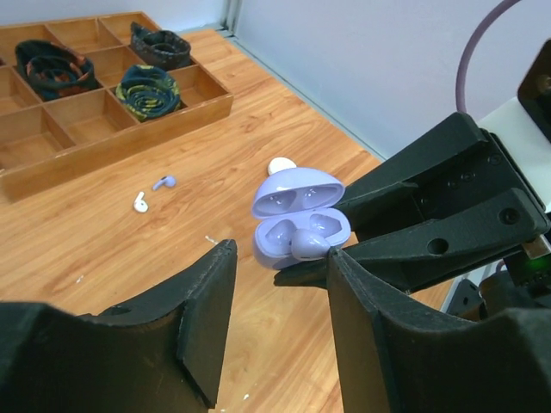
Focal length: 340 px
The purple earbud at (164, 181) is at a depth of 46.2 centimeters.
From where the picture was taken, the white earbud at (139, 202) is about 43.1 centimeters away.
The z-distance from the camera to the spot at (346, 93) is 73.8 centimeters.
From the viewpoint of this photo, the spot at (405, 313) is 7.5 centimeters away.
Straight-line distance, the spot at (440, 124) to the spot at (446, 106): 52.4 centimeters.
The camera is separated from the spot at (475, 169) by 17.1 centimeters.
